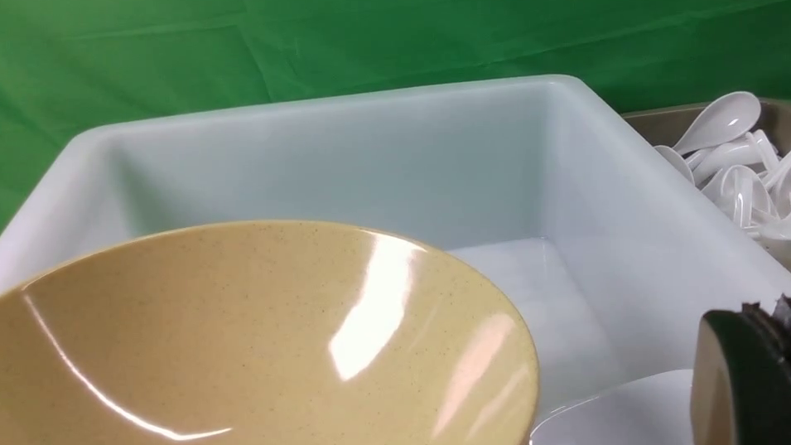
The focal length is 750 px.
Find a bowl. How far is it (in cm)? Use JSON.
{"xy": [272, 341], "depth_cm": 36.2}
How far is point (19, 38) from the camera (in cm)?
57.7
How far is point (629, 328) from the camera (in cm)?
50.3
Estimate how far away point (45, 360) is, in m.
0.309
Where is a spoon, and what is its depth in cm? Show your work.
Location: (729, 118)
Edge pixels: (675, 144), (759, 102)
Size in pixels = √((759 − 675)² + (144 − 102)²) = 94 px
Physical size ≈ 8.3 cm
Depth = focal length × physical size / size in pixels = 750 × 8.3 / 94 = 66.2 cm
